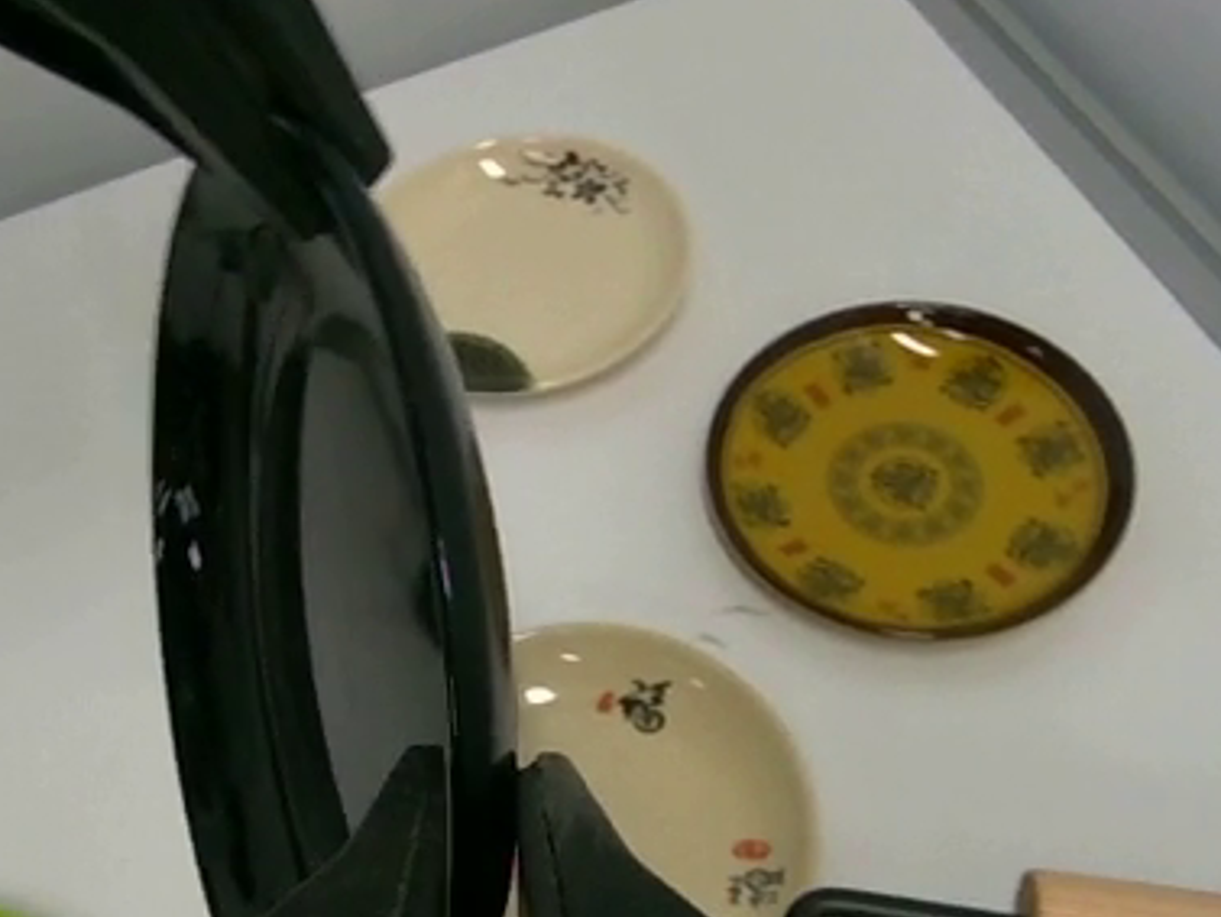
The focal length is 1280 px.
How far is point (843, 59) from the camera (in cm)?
60.2
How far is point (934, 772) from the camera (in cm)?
41.9
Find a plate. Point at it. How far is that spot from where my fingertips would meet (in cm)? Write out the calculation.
Where the fingertips would meet: at (482, 781), depth ≈ 14.9 cm
Plate: at (918, 468), depth ≈ 47.6 cm
Ahead = object depth − fingertip depth = 47.6 − 14.9 = 32.7 cm
Right of the fingertips ≈ 15.7 cm
Down from the fingertips ≈ -6.9 cm
Total distance = √(ahead² + right² + down²) = √(32.7² + 15.7² + (-6.9)²) = 36.9 cm
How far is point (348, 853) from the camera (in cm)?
10.8
